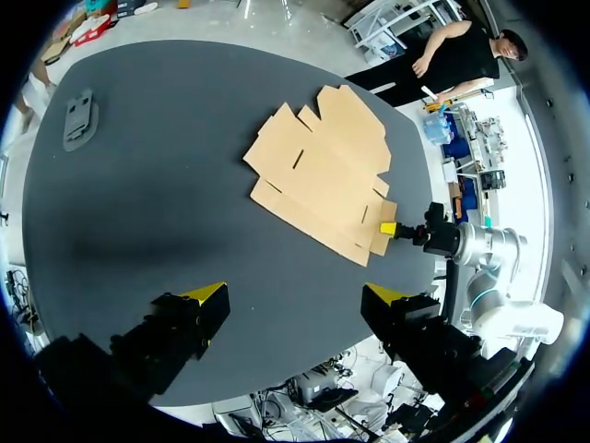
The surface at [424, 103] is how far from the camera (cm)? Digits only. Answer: 294.5
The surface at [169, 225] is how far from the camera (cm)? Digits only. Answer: 21.8
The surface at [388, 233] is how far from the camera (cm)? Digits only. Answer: 39.7
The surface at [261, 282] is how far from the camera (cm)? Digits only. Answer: 27.9
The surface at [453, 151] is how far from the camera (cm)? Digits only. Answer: 292.7
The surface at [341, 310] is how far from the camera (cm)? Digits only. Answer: 35.6
